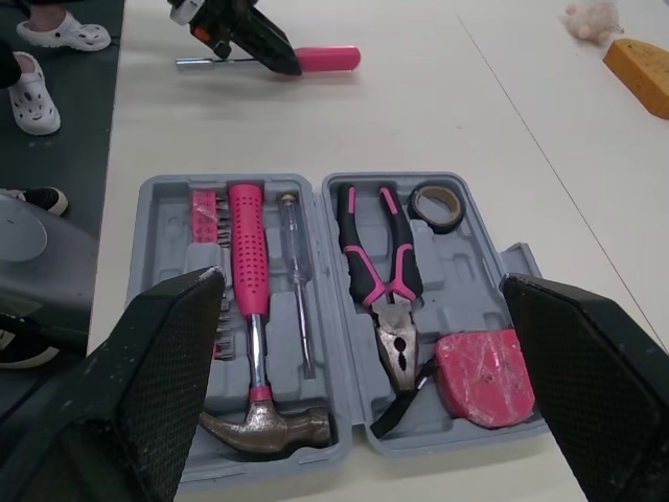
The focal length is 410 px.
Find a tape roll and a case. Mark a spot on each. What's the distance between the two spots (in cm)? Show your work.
Tape roll: pixel (425, 192), depth ≈ 32.4 cm
Case: pixel (461, 266), depth ≈ 30.2 cm
Offset across the image ≈ 6.1 cm
Depth offset = 32.4 − 30.2 = 2.2 cm
Straight-line distance = √(offset across the image² + depth offset²) = √(6.1² + 2.2²) = 6.5 cm
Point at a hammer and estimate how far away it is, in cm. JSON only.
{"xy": [266, 431], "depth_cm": 21.1}
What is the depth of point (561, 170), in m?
0.390
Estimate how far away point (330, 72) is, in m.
0.416
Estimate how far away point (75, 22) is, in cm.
137.5
